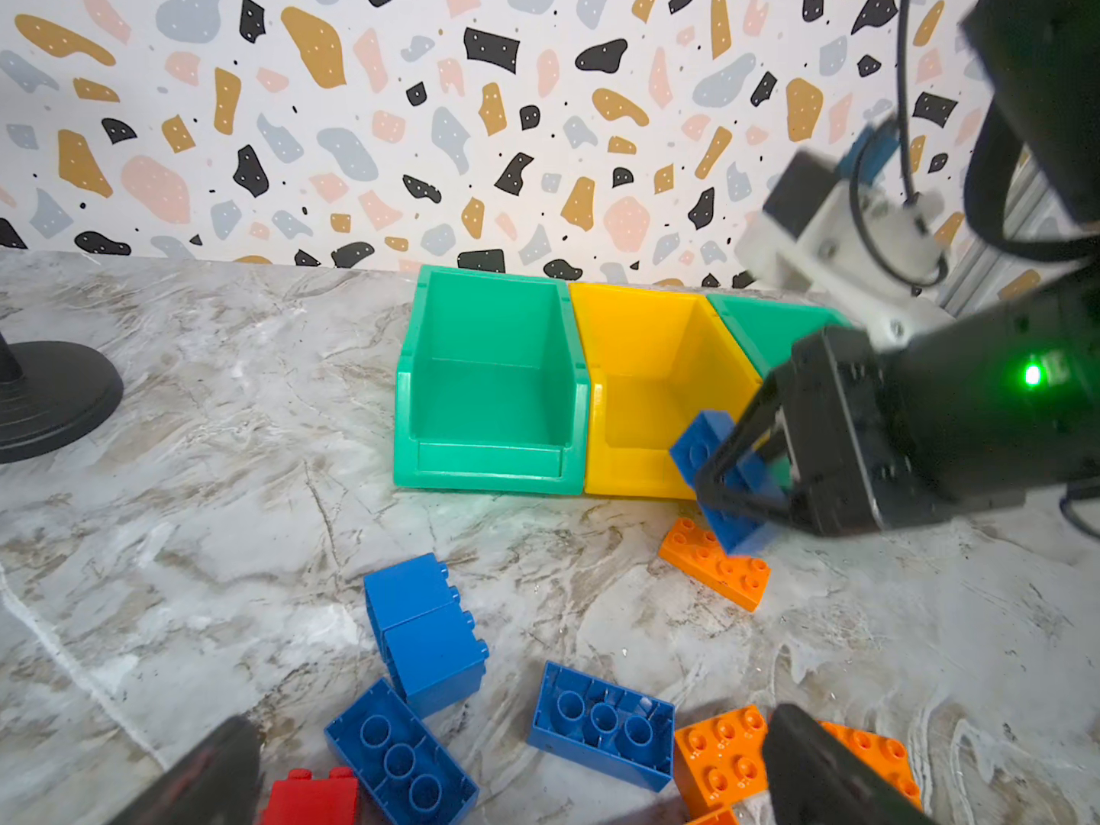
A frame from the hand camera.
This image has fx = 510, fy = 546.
For the orange lego at 689,547 versus the blue lego at 603,725 in the camera frame, the vertical direction is up.
For it to be horizontally centred in the picture, the blue brick at 745,537 would have to travel to the left.
In image terms, the vertical direction the blue brick at 745,537 must move to reach the blue lego at 603,725 is down.
The vertical direction in the picture that takes the yellow container at 664,356 to the blue lego at 603,725 is down.
